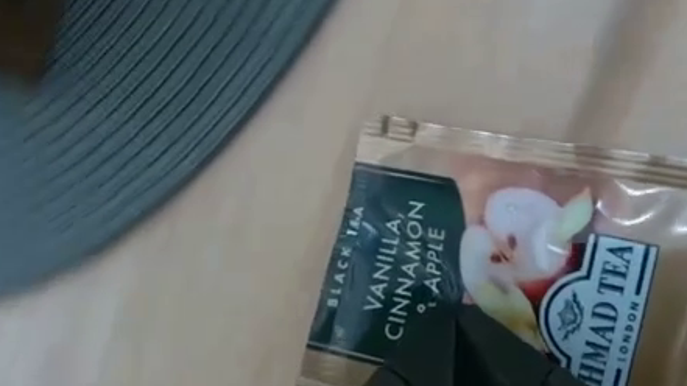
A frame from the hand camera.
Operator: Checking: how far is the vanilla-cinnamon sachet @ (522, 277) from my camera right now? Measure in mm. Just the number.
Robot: 93
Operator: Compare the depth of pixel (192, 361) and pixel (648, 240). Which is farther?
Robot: pixel (192, 361)
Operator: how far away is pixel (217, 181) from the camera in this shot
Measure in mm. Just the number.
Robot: 127
